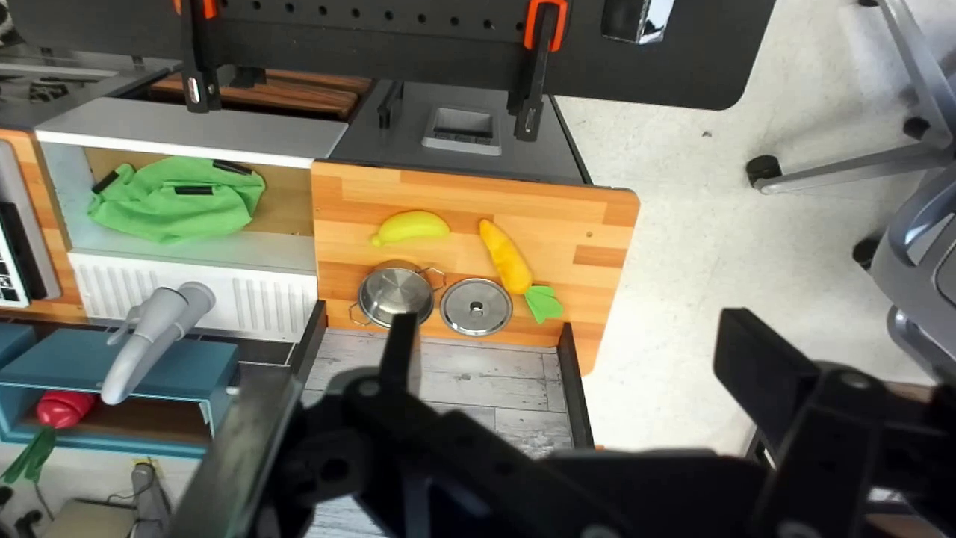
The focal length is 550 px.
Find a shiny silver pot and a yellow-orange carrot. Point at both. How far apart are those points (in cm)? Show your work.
Shiny silver pot: at (395, 294), depth ≈ 73.6 cm
Yellow-orange carrot: at (505, 258), depth ≈ 68.6 cm
Gap across the image ≈ 15.3 cm
Depth gap = 73.6 − 68.6 = 5.0 cm
Total distance = √(gap across the image² + depth gap²) = √(15.3² + 5.0²) = 16.1 cm
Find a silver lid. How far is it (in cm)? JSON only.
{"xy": [476, 308], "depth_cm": 74.2}
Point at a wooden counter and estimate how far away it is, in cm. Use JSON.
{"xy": [597, 299], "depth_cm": 73.4}
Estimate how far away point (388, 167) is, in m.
0.655
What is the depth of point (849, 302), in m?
1.375
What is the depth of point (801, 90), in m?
1.112
